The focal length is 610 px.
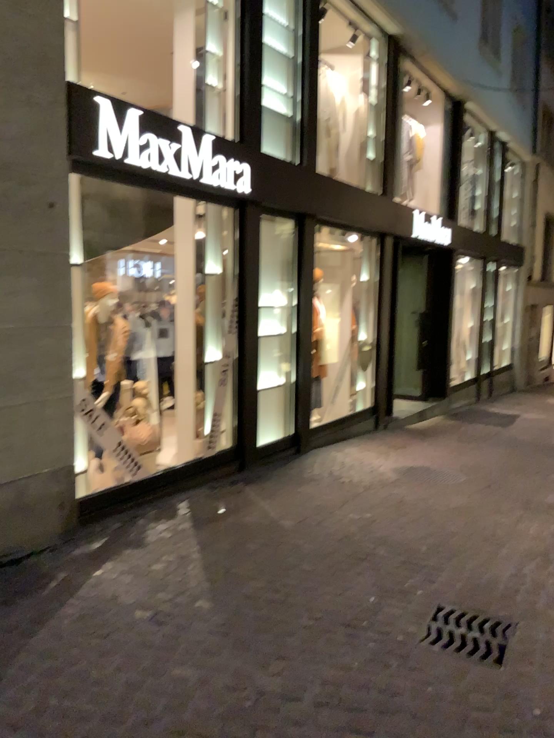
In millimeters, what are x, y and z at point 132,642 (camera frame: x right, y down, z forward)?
(-617, 1216, 2643)

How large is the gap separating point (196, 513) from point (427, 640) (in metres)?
2.05

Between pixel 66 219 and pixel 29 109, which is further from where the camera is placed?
pixel 66 219

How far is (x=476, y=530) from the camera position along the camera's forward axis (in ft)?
14.1

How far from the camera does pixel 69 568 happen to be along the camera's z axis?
132 inches

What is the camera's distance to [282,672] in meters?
2.47

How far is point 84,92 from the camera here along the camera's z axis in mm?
3797

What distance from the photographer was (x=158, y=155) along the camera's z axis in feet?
14.4

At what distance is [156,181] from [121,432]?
184 centimetres

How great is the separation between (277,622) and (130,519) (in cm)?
167

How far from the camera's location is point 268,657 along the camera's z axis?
2578 millimetres

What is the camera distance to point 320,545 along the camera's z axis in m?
3.91

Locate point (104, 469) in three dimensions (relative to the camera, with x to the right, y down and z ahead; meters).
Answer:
(-1.24, 0.79, 4.42)

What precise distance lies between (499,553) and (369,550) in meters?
0.83

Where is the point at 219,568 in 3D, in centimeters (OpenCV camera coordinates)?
(-32, 118, 348)

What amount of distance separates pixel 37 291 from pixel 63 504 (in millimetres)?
1341

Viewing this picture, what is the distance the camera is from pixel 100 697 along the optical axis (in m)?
2.26

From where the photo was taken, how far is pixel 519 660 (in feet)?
8.75

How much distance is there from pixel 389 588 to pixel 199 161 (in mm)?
3381
